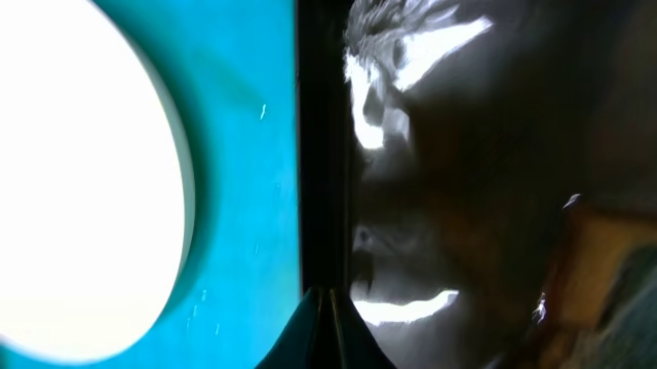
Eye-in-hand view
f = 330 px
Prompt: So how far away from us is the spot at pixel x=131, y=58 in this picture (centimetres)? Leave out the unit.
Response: 14.4

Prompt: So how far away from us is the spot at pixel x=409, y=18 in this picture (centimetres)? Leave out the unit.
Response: 11.2

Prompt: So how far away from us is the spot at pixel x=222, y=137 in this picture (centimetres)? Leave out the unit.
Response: 14.8

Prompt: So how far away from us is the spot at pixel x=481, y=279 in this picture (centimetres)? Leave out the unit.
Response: 11.7

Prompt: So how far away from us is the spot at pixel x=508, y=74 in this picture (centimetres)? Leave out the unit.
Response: 10.5

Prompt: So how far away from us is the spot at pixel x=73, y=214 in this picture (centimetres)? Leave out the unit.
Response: 17.2

